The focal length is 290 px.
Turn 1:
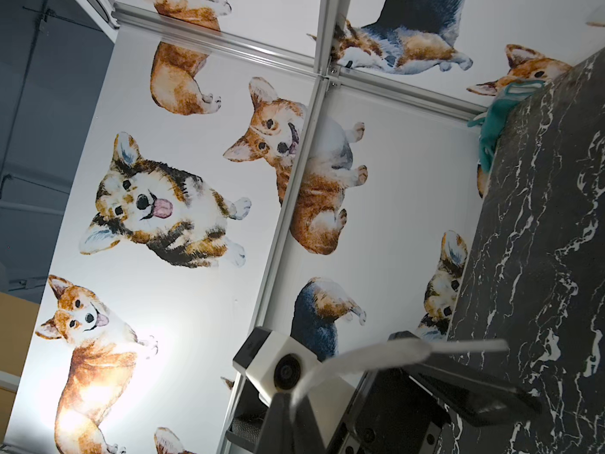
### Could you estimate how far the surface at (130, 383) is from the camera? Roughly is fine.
70 cm.

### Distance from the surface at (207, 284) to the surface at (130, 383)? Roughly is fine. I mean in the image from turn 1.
30 cm.

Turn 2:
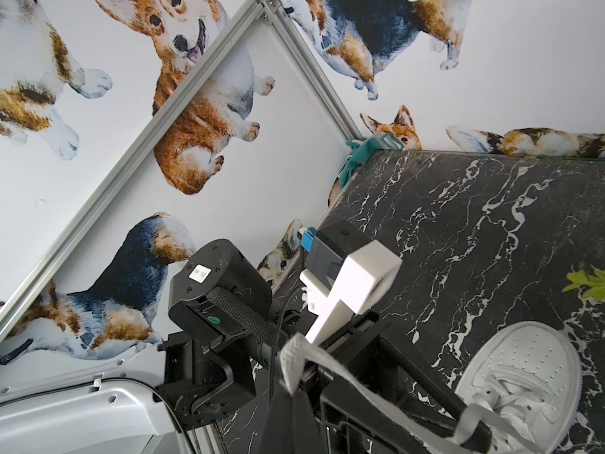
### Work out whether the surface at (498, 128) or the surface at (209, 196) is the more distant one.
The surface at (209, 196).

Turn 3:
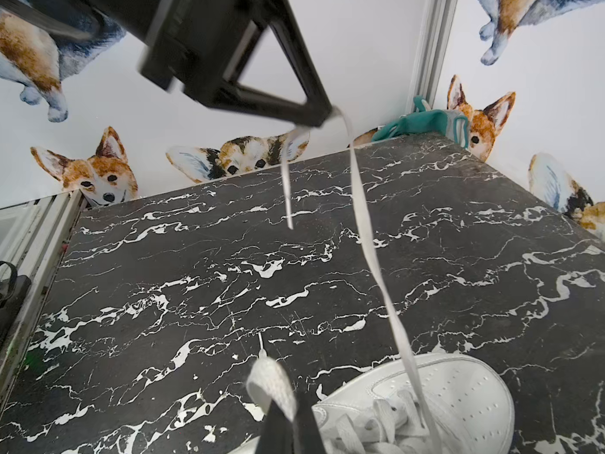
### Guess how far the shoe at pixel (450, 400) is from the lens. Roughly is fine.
21 cm.

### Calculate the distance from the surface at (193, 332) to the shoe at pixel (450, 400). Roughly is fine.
26 cm.

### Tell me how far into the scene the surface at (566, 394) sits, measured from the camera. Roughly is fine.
26 cm.

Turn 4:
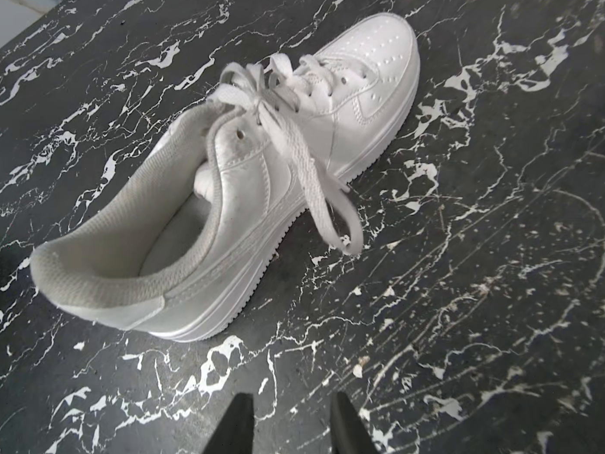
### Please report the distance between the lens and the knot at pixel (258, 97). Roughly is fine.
15 cm.

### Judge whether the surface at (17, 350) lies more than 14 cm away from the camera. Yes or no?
Yes.

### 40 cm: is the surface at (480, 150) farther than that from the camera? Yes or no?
No.

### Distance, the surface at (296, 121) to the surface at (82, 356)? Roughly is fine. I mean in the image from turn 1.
77 cm.

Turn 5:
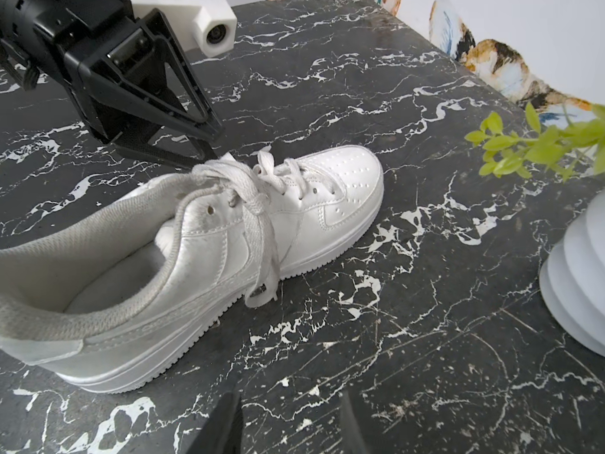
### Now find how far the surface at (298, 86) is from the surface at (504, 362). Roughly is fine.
37 cm.

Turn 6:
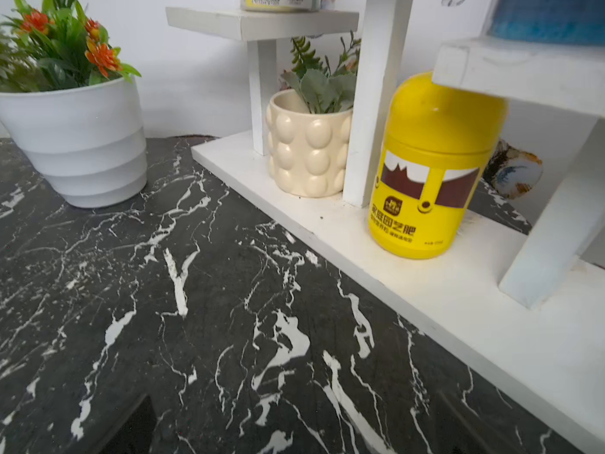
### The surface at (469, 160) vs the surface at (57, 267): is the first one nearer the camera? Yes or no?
Yes.

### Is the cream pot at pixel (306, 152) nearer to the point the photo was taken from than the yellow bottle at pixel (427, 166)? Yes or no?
No.

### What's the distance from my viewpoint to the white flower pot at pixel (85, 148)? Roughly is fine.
27 cm.

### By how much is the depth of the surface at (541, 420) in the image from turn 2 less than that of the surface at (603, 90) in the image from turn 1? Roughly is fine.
16 cm.

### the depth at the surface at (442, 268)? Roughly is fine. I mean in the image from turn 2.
49 cm.

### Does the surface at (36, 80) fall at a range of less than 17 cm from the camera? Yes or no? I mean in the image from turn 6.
No.

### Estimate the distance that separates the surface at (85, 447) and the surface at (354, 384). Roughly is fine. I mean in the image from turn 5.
18 cm.

